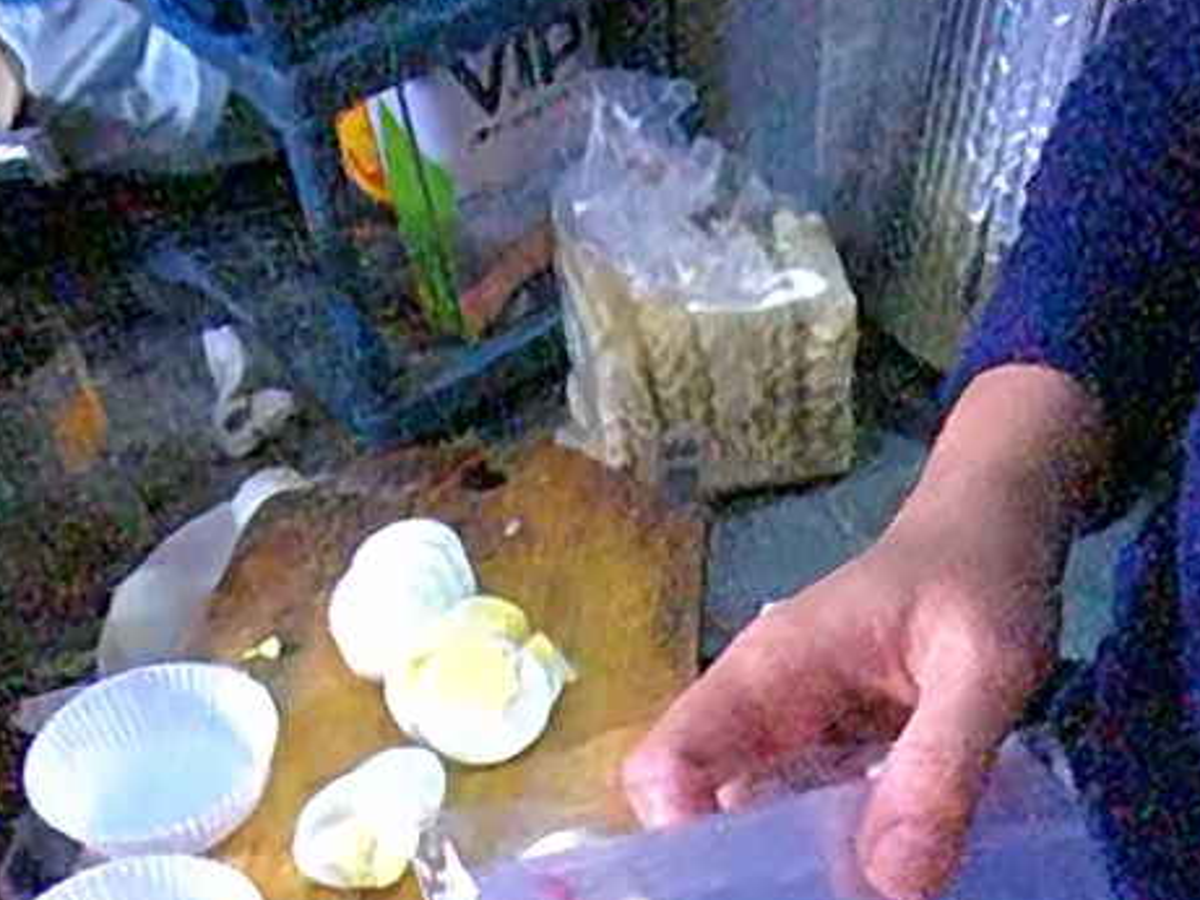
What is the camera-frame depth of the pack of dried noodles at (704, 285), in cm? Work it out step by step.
Edges: (688, 85), (691, 487)
Actual span across the view ≈ 18.6 cm
Span in pixels = √((691 − 688)² + (487 − 85)²) = 402 px
Focal length ≈ 1480 px
Distance from the camera = focal length × actual span ÷ span in pixels = 1480 × 18.6 ÷ 402 = 68.5 cm
